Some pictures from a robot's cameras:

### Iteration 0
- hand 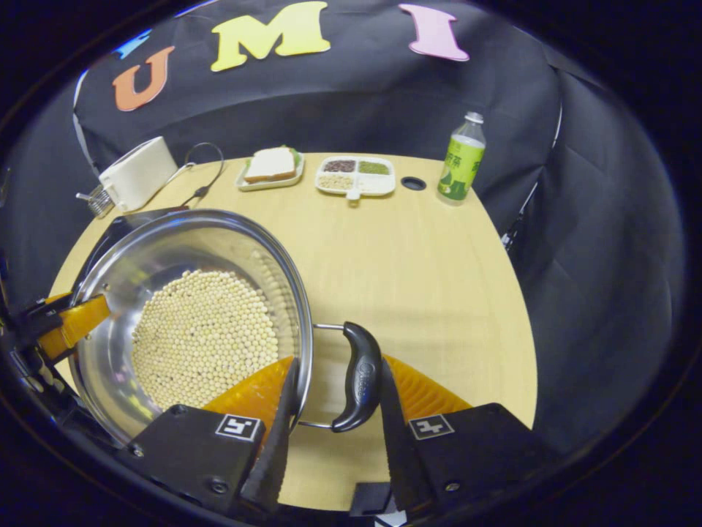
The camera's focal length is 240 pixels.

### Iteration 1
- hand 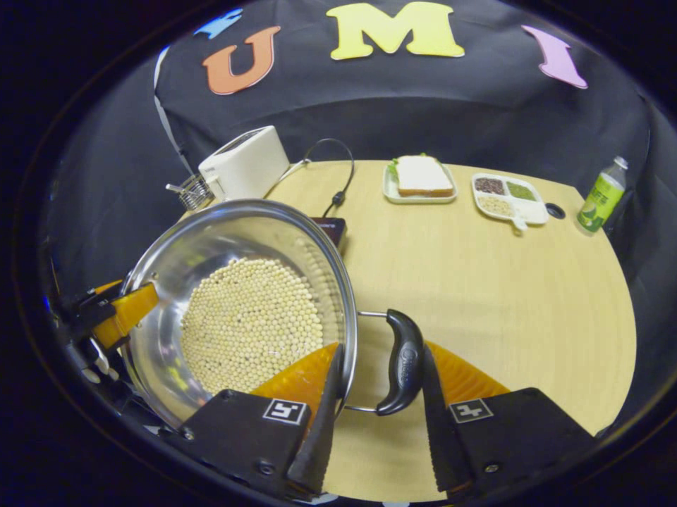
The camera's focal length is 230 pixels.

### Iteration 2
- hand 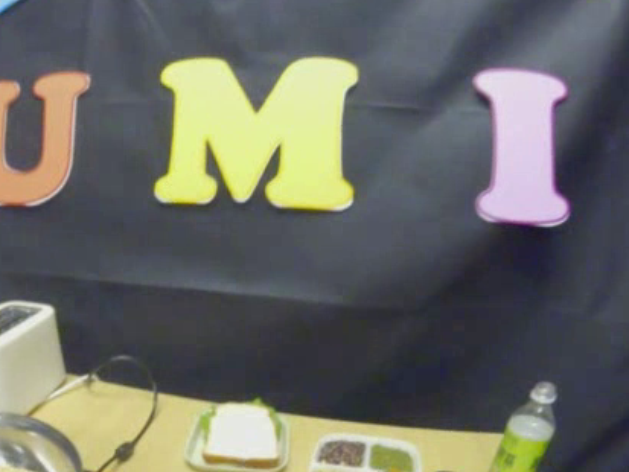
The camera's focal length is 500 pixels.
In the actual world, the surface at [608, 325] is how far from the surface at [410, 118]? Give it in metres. 0.569 metres
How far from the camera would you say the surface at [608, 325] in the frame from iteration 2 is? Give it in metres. 0.803 metres
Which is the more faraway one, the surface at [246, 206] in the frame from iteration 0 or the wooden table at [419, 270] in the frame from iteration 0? The surface at [246, 206] in the frame from iteration 0
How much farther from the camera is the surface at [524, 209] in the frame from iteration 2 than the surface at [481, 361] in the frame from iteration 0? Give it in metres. 0.585 metres
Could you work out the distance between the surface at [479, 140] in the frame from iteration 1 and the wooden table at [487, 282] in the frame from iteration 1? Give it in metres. 0.505 metres
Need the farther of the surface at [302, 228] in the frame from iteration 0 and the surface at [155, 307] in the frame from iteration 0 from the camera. The surface at [302, 228] in the frame from iteration 0
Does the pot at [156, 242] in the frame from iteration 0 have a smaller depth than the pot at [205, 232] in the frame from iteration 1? Yes
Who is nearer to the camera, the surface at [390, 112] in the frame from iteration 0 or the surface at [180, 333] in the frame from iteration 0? The surface at [180, 333] in the frame from iteration 0
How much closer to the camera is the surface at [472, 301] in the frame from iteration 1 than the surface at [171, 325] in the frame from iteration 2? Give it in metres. 0.633 metres
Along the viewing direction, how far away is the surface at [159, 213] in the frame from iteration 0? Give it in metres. 0.325 metres
